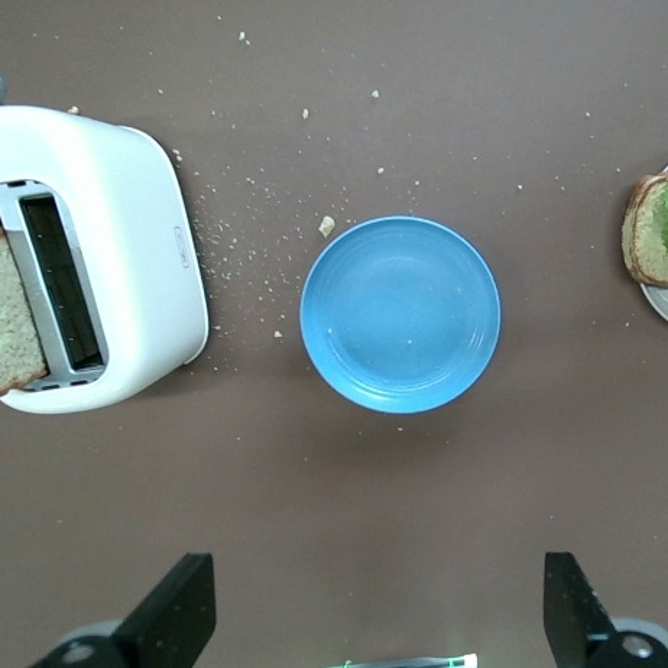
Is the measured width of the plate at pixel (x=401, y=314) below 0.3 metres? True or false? True
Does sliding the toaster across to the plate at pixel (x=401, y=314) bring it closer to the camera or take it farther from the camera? Farther
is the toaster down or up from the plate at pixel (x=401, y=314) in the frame Up
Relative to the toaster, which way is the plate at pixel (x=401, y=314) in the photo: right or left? Right
